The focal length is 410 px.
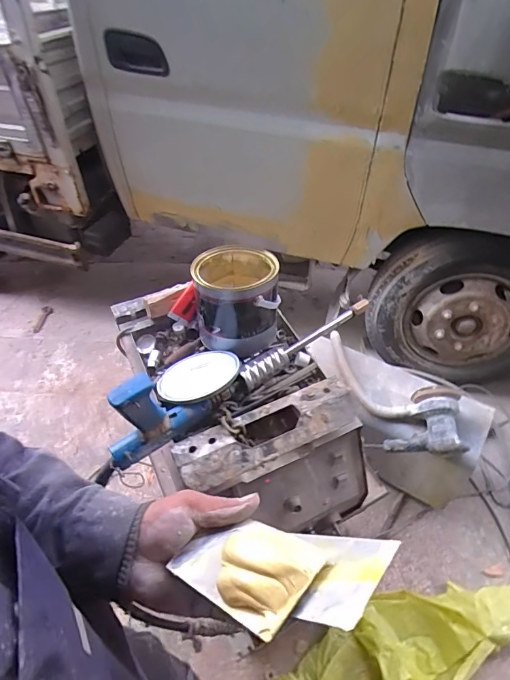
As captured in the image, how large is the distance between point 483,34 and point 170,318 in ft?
3.334

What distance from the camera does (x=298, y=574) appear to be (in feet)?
0.974

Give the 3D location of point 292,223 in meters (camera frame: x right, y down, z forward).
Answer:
(0.139, -0.430, 1.525)

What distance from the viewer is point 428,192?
1281 millimetres

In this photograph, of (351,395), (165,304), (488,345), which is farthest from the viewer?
(488,345)

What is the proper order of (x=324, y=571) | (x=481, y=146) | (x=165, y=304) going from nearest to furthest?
(x=324, y=571) → (x=165, y=304) → (x=481, y=146)

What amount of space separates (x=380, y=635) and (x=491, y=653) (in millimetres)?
320

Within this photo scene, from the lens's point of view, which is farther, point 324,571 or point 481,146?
point 481,146

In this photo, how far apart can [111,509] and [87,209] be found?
1.733 metres

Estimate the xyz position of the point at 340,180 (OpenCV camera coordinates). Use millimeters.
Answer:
(276, -515, 1337)

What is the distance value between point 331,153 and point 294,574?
4.111 ft

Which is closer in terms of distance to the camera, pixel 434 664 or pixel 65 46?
pixel 434 664

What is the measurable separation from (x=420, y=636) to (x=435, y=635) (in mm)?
43

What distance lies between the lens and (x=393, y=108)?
3.778ft

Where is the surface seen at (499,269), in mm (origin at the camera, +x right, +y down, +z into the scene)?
(858, -247, 1453)

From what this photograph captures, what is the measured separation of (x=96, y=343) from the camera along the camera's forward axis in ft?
6.867

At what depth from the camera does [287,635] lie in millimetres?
1232

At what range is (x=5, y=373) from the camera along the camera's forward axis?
2.021m

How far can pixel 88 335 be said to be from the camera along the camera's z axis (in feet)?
6.980

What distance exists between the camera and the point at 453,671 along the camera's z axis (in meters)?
1.149

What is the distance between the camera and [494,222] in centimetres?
124.5

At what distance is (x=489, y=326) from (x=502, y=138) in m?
0.669

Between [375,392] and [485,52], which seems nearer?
[485,52]
